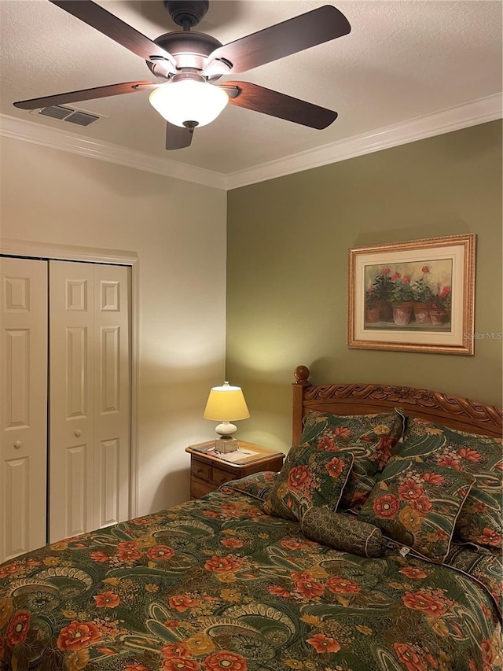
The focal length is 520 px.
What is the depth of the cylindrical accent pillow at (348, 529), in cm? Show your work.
Edges: (301, 519), (385, 545)
True size ≈ 36.6 cm
Size in the image = √((385 - 301)² + (545 - 519)²) = 88 px
Distance from the camera = focal length · true size / size in the image = 520 · 36.6 / 88 = 216.3 cm
